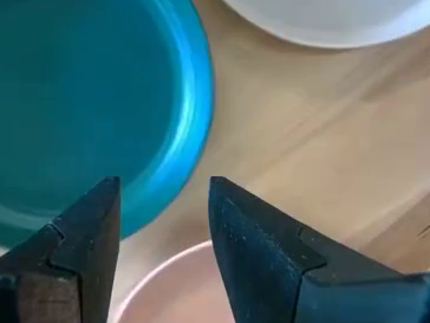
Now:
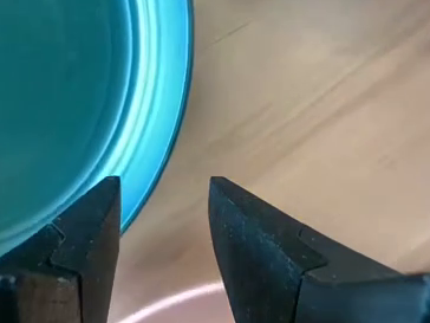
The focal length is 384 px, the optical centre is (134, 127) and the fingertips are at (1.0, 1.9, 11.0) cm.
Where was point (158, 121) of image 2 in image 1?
[192, 138]
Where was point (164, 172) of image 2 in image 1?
[193, 173]
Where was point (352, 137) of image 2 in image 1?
[318, 152]
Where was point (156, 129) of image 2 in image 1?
[191, 143]
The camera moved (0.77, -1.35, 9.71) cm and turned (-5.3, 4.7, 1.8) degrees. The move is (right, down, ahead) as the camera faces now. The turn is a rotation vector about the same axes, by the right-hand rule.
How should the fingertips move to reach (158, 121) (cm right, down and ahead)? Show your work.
Match in image 1: (192, 138)
Lens distortion: small
With the camera's turn undone = (192, 138) rotated by (5.3, -4.7, -1.8) degrees = (160, 101)
Shift in y = 101 - 121 = -20 px
Pixels from centre = 101 - 127 = -26 px
Depth = (focal length * move down - pixels from centre * move ahead) / shift = (384 * (-1.35) - (-26) * 9.71) / (-20) = (-518.4 - (-252.46)) / (-20) = -265.94 / (-20) = 13.3 cm
Right of the camera = (x - centre x) * depth / focal length = (158 - 134) * 13.3 / 384 = 0.8 cm
Down from the camera = (y - centre y) * depth / focal length = (121 - 127) * 13.3 / 384 = -0.2 cm
From the fingertips = (right, down, depth) - fingertips = (0.8, -0.2, 13.3) - (1.0, 1.9, 11.0) = (-0.2, -2.1, 2.3) cm
Between the fingers? no
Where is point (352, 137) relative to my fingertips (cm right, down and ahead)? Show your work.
Match in image 1: (318, 152)
Lens distortion: small
With the camera's turn undone = (318, 152) rotated by (5.3, -4.7, -1.8) degrees = (281, 111)
Shift in x = 281 - 352 = -71 px
Pixels from centre = 281 - 134 = 147 px
Depth = (focal length * move right - pixels from centre * move ahead) / shift = (384 * 0.77 - 147 * 9.71) / (-71) = (295.68 - 1427.37) / (-71) = -1131.69 / (-71) = 15.9 cm
Right of the camera = (x - centre x) * depth / focal length = (352 - 134) * 15.9 / 384 = 9.0 cm
Down from the camera = (y - centre y) * depth / focal length = (137 - 127) * 15.9 / 384 = 0.4 cm
From the fingertips = (right, down, depth) - fingertips = (9.0, 0.4, 15.9) - (1.0, 1.9, 11.0) = (8.0, -1.5, 4.9) cm
Between the fingers? no
